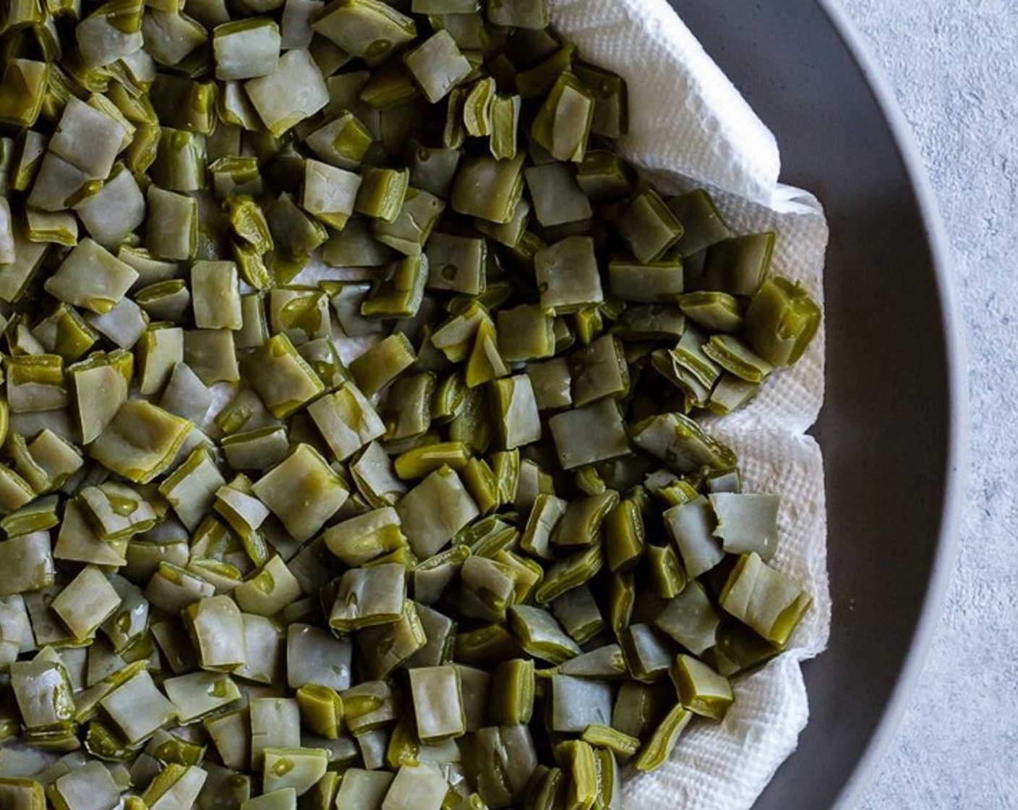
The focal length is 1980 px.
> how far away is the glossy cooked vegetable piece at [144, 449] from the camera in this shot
Estimated at 39.0 centimeters.
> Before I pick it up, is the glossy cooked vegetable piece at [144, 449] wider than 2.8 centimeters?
no
